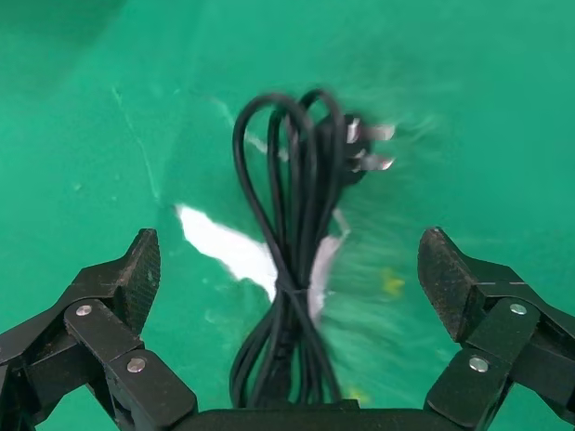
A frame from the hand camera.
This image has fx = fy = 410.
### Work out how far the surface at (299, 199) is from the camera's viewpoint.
21.3 centimetres

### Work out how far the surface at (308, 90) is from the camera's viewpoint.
21.9 centimetres

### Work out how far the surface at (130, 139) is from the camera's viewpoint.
25.1 centimetres

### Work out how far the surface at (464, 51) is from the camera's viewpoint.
19.8 centimetres

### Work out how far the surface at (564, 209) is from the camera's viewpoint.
19.2 centimetres

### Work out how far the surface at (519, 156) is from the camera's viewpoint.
19.5 centimetres

